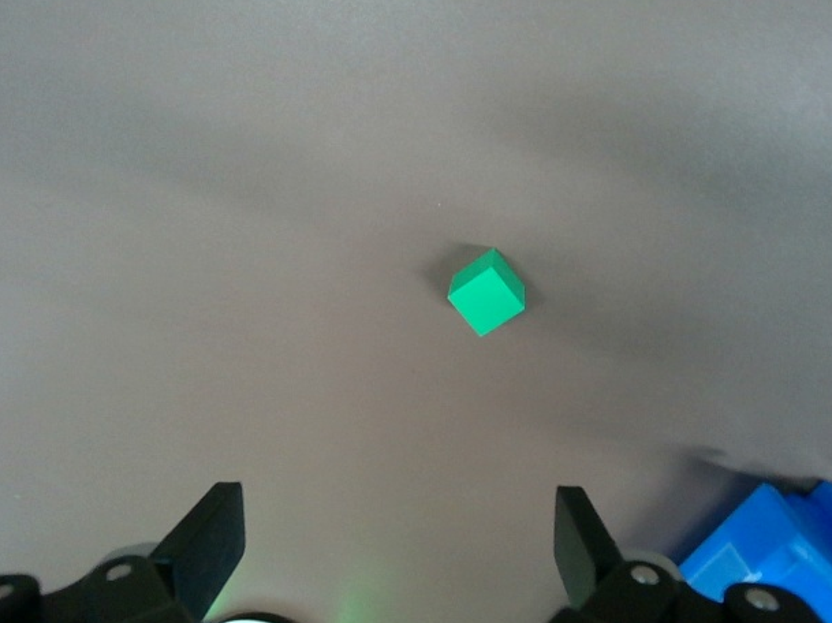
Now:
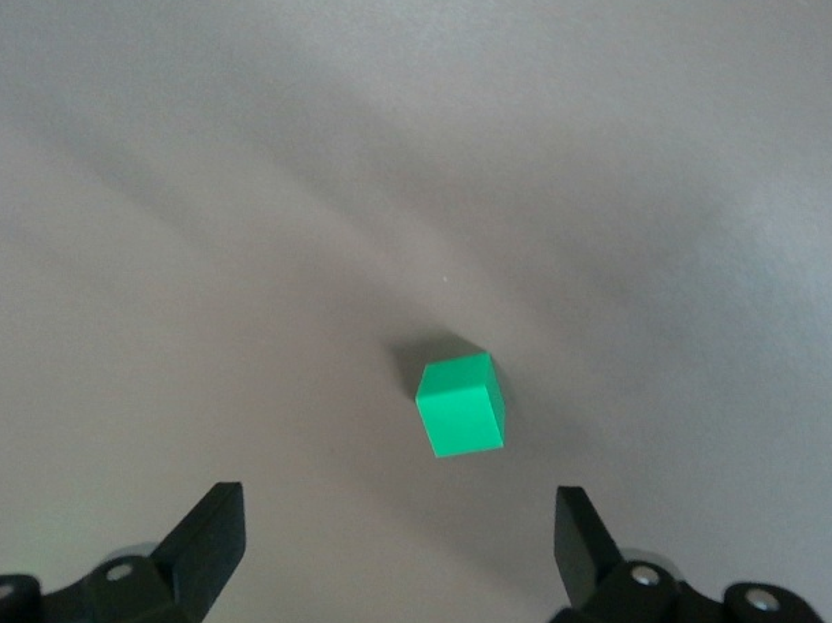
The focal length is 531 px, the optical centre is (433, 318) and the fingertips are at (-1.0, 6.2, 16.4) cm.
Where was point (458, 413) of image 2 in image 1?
[483, 295]
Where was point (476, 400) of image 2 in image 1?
[491, 280]
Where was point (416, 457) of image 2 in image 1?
[466, 343]
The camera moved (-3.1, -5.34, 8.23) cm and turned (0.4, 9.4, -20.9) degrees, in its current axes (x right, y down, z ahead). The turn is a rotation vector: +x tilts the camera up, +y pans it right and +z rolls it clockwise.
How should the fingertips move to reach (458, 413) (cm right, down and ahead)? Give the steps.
In image 1: (483, 295)
Lens distortion: small
Without the rotation = (483, 295) rotated by (-0.4, -9.4, 20.9) degrees = (402, 302)
Parallax in y = 302 - 413 = -111 px
Pixels from centre = 302 - 318 = -16 px
Depth = (focal length × move down - pixels from centre × move ahead) / parallax = (531 × (-5.34) - (-16) × 8.23) / (-111) = (-2835.54 - (-131.68)) / (-111) = -2703.86 / (-111) = 24.4 cm
Right of the camera = (x - centre x) × depth / focal length = (458 - 433) × 24.4 / 531 = 1.1 cm
Down from the camera = (y - centre y) × depth / focal length = (413 - 318) × 24.4 / 531 = 4.4 cm
Offset = (right, down, depth) - fingertips = (1.1, 4.4, 24.4) - (-1.0, 6.2, 16.4) = (2.1, -1.8, 8.0) cm
If I closed now, would that point be between the fingertips? no
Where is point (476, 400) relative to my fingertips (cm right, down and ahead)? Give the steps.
In image 1: (491, 280)
Lens distortion: small
Without the rotation = (491, 280) rotated by (-0.4, -9.4, 20.9) degrees = (415, 291)
Parallax in y = 291 - 400 = -109 px
Pixels from centre = 291 - 318 = -27 px
Depth = (focal length × move down - pixels from centre × move ahead) / parallax = (531 × (-5.34) - (-27) × 8.23) / (-109) = (-2835.54 - (-222.21)) / (-109) = -2613.33 / (-109) = 24.0 cm
Right of the camera = (x - centre x) × depth / focal length = (476 - 433) × 24.0 / 531 = 1.9 cm
Down from the camera = (y - centre y) × depth / focal length = (400 - 318) × 24.0 / 531 = 3.7 cm
Offset = (right, down, depth) - fingertips = (1.9, 3.7, 24.0) - (-1.0, 6.2, 16.4) = (2.9, -2.5, 7.6) cm
If I closed now, would that point be between the fingertips? no
